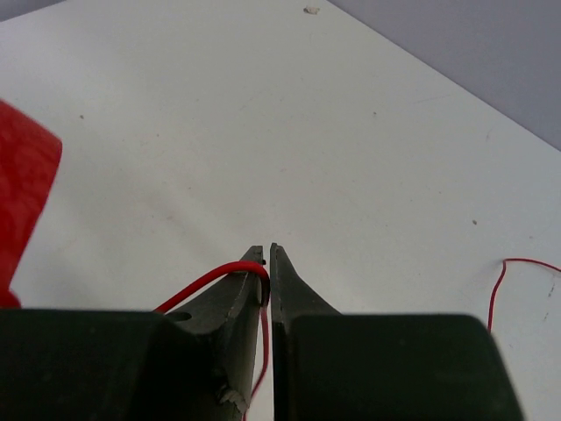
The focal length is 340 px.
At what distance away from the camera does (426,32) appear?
55.3cm

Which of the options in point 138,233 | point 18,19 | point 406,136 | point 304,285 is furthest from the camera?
point 18,19

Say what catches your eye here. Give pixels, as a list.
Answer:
- thin red cable (202,283)

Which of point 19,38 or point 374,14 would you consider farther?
point 374,14

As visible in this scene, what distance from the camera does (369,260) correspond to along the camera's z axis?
15.48 inches

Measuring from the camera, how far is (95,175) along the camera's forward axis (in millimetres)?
411

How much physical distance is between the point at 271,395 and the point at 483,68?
2.014 ft

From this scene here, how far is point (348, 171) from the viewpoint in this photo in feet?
1.483

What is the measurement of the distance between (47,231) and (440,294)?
0.438 metres

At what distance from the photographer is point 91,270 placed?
0.355 metres

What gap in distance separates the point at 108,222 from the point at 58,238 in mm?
53

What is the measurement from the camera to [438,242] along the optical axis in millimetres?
413

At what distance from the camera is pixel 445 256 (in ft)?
1.328

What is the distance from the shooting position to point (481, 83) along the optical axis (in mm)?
539

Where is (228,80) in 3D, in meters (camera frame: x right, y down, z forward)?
(-0.079, -0.204, 0.514)

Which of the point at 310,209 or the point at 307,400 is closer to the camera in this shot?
the point at 307,400

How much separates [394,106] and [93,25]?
495 mm

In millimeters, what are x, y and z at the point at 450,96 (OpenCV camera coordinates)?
(273, -191, 546)
